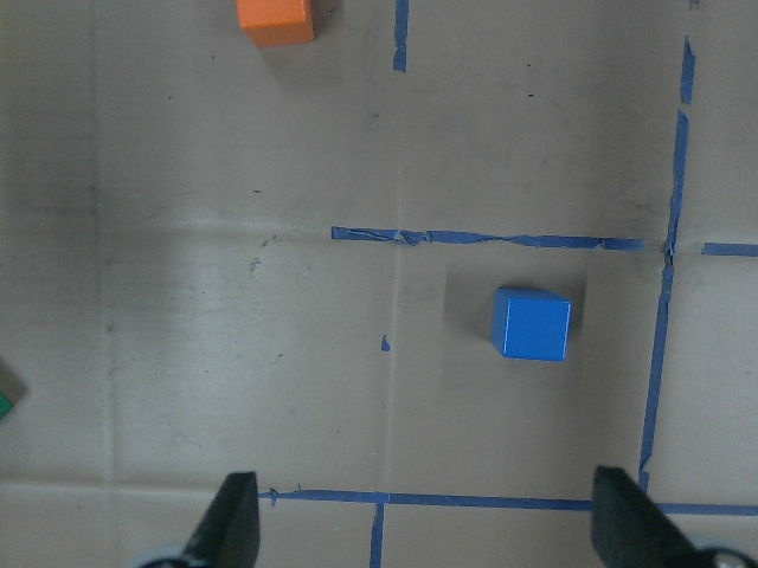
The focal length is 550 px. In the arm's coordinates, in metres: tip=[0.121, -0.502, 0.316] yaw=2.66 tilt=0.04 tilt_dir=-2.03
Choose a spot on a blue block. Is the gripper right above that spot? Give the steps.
Blue block: at (530, 322)
Where the gripper would land: (396, 324)
Gap right in the picture ≈ 0.102 m
Gap up in the picture ≈ 0.007 m
Picture right, in the arm's axes = (cos(yaw), sin(yaw)) = (cos(2.66), sin(2.66)) = (-0.886, 0.463)
Picture up, in the arm's axes = (-sin(yaw), cos(yaw)) = (-0.463, -0.886)
Move = gap right × picture right + gap up × picture up = 0.102 × (-0.886, 0.463) + 0.007 × (-0.463, -0.886) = (-0.094, 0.041) m
Goal = tip + move = (0.121, -0.502) + (-0.094, 0.041) = (0.027, -0.461) m
Length of the move = √((-0.094)² + 0.041²) = 0.103 m
Lined up (within 0.02 m)? 0.103 ≥ 0.02, so no
